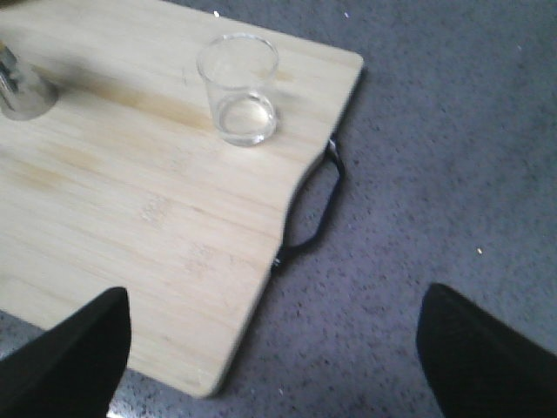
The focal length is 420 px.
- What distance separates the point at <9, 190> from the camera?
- I'd say 28.0 centimetres.
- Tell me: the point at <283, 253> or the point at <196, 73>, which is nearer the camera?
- The point at <283, 253>, by the look of it.
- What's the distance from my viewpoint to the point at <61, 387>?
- Looks like 8.0 centimetres.
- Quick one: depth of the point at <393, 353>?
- Close to 24.7 centimetres.
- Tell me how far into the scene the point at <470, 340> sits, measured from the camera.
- Estimated at 9.2 centimetres.
